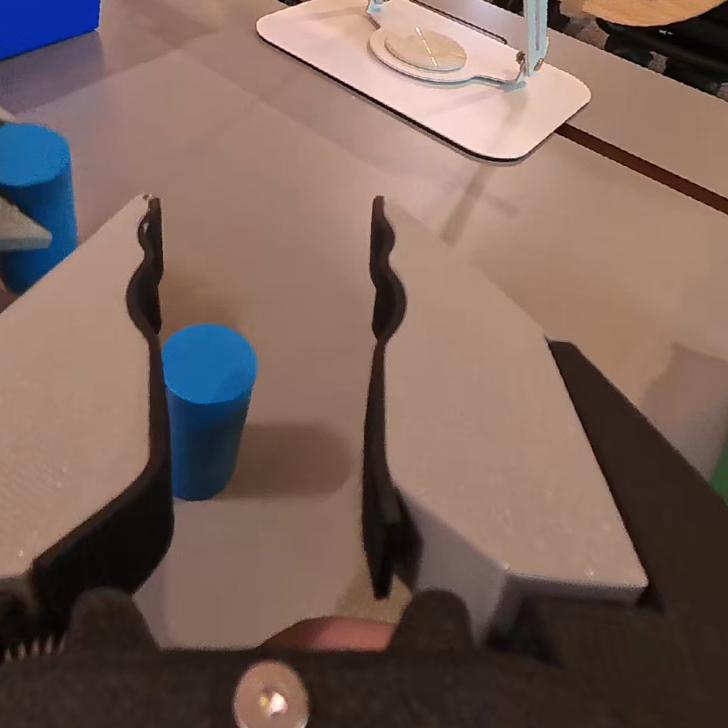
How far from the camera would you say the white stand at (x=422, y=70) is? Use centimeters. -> 44.6 cm
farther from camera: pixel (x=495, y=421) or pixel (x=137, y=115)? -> Pixel (x=137, y=115)
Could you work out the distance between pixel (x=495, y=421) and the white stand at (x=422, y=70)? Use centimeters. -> 42.5 cm
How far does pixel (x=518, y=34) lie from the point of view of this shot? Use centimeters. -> 54.5 cm
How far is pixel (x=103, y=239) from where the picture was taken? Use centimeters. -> 10.6 cm
